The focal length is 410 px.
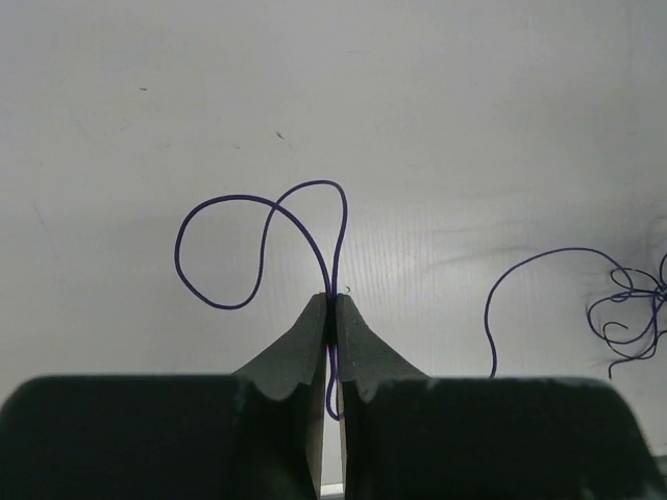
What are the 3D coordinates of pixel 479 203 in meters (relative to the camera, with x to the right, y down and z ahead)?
(0.131, -0.049, 0.325)

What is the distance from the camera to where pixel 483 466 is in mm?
27

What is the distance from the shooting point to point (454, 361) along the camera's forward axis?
324 mm

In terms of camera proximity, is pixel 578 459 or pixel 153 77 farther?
pixel 153 77

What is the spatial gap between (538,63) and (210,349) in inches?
14.16

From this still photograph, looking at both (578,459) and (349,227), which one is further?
(349,227)

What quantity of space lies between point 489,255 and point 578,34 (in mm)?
208

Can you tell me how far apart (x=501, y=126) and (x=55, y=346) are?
394 mm

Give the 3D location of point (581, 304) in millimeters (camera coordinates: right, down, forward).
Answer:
(221, 35, 330)

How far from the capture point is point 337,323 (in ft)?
0.365

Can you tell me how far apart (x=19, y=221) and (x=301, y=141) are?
8.75 inches

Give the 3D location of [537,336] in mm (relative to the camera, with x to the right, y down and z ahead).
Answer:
(181, 61, 328)

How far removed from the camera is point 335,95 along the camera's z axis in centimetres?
31.8

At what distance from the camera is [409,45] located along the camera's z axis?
12.66 inches

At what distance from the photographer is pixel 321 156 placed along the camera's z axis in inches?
12.50

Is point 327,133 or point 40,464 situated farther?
point 327,133

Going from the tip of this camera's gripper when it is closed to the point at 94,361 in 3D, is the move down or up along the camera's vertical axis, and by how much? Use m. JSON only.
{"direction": "down", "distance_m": 0.058}

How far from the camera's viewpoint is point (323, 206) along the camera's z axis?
31.8 centimetres

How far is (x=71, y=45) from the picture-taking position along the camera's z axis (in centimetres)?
30.8

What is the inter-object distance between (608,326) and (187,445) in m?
0.398

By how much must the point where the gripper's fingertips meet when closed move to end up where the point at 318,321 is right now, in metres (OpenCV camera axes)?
(0.001, -0.001, -0.038)

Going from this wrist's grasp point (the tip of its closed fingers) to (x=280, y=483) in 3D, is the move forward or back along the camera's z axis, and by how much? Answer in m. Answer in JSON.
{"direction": "back", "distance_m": 0.099}

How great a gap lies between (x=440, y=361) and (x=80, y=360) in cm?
28.0

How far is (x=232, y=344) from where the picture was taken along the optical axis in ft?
1.033

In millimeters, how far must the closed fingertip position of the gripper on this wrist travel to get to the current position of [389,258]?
181
